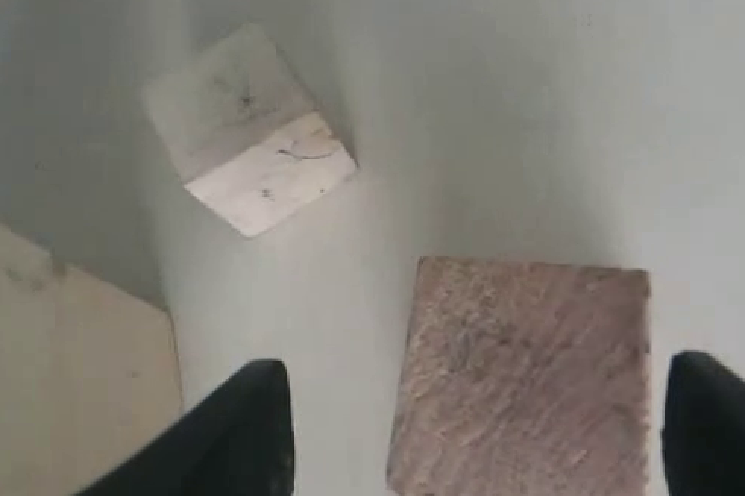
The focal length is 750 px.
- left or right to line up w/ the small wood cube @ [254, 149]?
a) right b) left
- b
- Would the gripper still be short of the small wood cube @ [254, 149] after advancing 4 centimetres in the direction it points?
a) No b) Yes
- b
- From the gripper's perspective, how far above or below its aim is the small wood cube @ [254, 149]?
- 1.6 centimetres up
